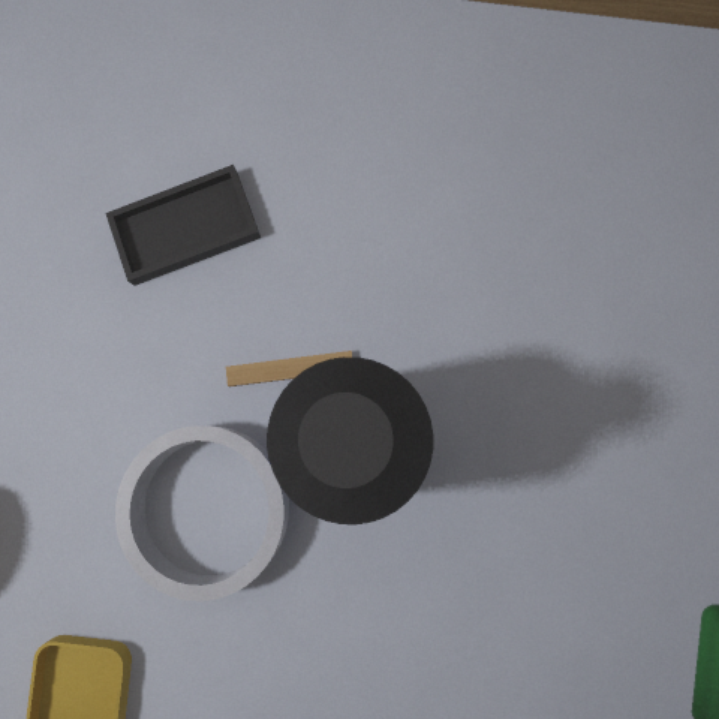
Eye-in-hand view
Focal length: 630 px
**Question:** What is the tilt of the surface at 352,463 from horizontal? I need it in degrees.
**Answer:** Around 0°.

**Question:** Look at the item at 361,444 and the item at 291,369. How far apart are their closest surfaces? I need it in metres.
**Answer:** Around 0.006 m.

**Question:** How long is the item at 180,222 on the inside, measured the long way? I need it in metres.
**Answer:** Around 0.074 m.

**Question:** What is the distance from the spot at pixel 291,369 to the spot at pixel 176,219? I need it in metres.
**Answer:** Around 0.116 m.

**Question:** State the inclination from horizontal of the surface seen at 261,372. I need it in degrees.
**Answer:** Around 1°.

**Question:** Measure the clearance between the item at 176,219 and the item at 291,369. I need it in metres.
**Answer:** Around 0.067 m.

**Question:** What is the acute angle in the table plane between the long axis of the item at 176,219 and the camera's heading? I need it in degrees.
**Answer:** Around 73°.

